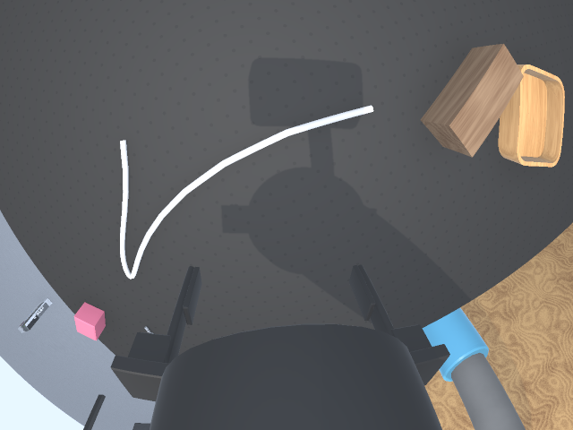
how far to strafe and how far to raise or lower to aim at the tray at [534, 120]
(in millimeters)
right: 278 mm, up: 99 mm
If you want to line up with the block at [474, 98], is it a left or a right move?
right
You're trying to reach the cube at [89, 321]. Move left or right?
left
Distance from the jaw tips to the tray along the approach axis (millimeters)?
roughly 83 mm
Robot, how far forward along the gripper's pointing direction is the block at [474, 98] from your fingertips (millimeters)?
roughly 51 mm
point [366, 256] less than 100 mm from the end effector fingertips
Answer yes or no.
no
